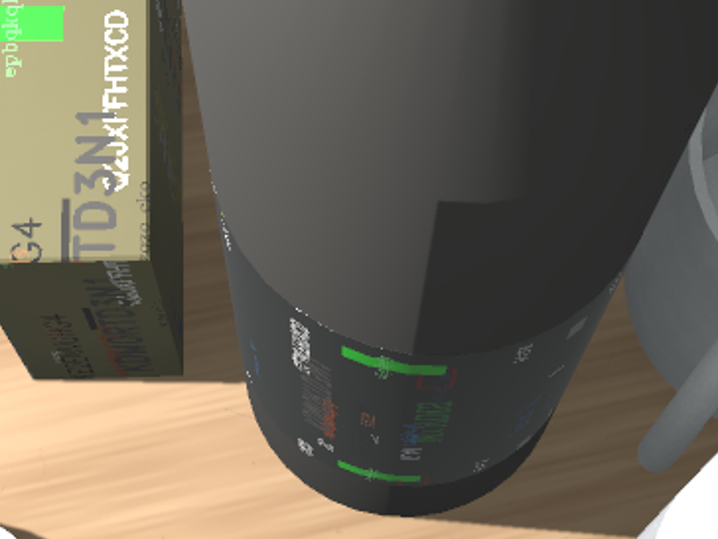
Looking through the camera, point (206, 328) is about 484 mm away.
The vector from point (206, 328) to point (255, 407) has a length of 37 mm.
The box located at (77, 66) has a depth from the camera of 403 mm.
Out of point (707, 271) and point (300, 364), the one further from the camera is point (707, 271).
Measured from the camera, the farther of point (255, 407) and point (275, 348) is point (255, 407).
